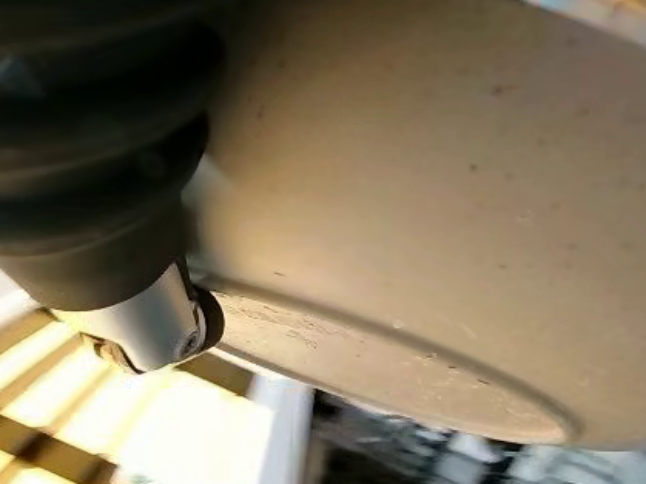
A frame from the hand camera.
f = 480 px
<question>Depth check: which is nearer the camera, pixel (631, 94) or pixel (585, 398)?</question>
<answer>Pixel (631, 94) is the nearer one.</answer>
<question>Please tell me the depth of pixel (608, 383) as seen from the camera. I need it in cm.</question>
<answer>12.0cm, roughly.</answer>
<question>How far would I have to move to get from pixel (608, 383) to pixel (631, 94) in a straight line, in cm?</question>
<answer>Roughly 7.6cm in a straight line.</answer>
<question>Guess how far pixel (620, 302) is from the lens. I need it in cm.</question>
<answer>About 9.6cm from the camera.</answer>
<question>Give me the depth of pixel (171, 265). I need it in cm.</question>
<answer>Roughly 10.1cm from the viewpoint.</answer>
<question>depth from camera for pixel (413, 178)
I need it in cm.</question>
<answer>The camera is 8.3cm from pixel (413, 178).</answer>
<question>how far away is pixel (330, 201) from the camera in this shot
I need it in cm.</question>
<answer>The depth is 8.8cm.</answer>
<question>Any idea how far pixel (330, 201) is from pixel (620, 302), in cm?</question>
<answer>Around 5.7cm.</answer>
